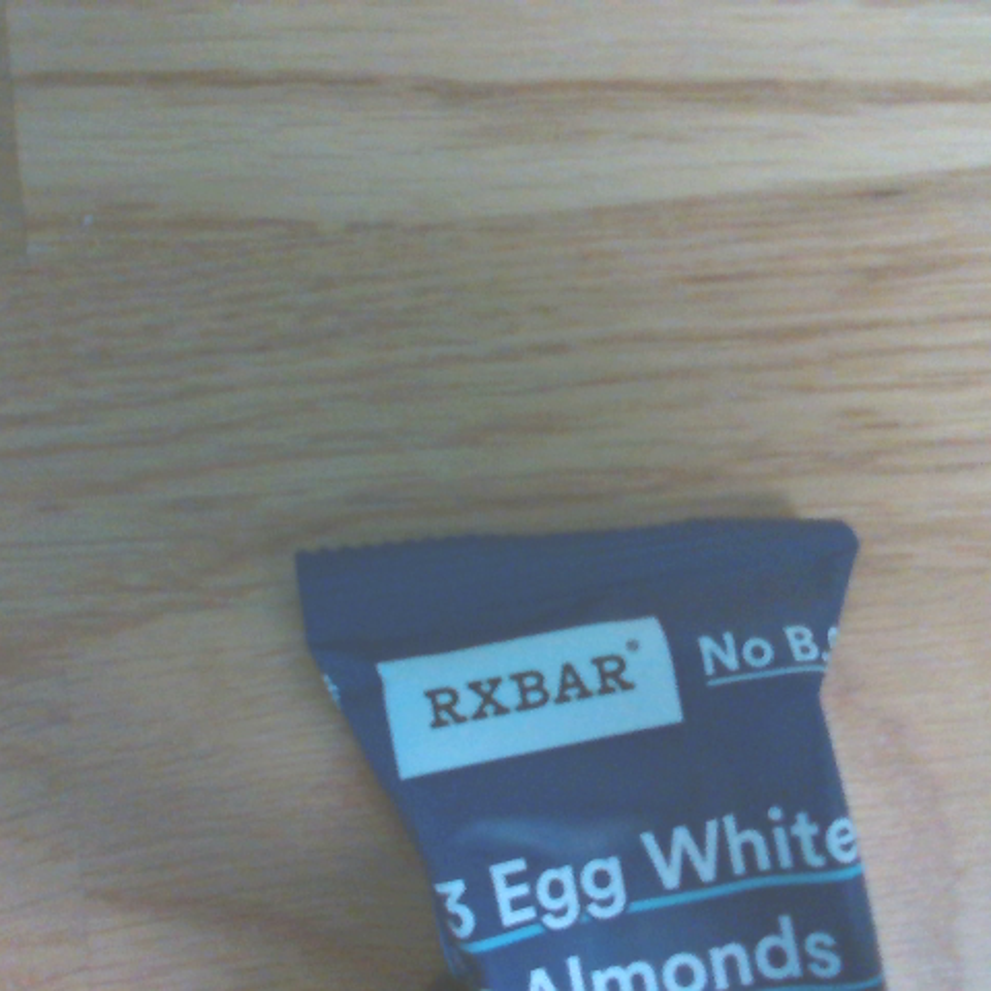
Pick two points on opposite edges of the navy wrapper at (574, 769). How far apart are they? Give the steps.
Physical size ≈ 5.2 cm
Edges: (380, 782), (834, 753)
Size in pixels = √((834 - 380)² + (782 - 753)²) = 455 px
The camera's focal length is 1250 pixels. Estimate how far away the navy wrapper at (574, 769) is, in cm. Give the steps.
Distance = focal length · physical size / size in pixels = 1250 · 5.2 / 455 = 14.3 cm
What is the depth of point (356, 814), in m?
0.154
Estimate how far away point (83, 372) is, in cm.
15.8
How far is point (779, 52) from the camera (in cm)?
16.5
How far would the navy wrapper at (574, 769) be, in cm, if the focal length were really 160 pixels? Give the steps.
Distance = focal length · physical size / size in pixels = 160 · 5.2 / 455 = 1.8 cm
